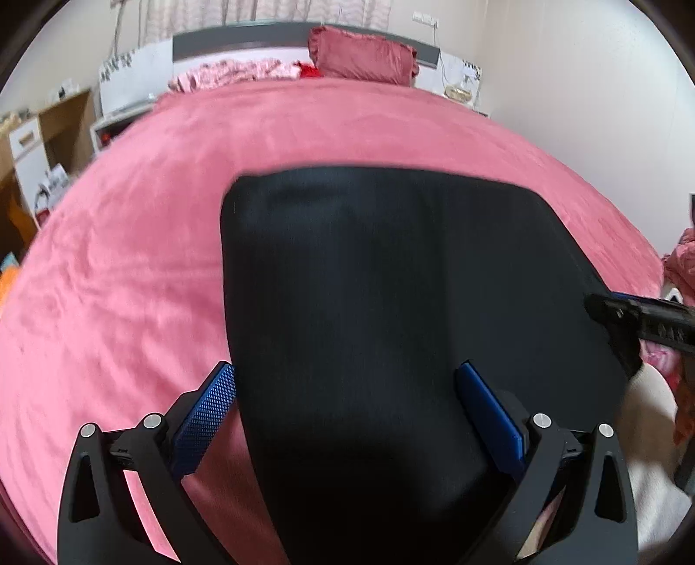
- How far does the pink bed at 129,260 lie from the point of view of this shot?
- 15.3 cm
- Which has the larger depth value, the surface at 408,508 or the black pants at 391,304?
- the black pants at 391,304
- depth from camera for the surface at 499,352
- 12.3 cm
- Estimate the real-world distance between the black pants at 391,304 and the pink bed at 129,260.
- 18.8 cm
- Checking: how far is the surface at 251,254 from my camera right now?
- 13.8 cm
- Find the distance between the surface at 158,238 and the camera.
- 17.0 cm
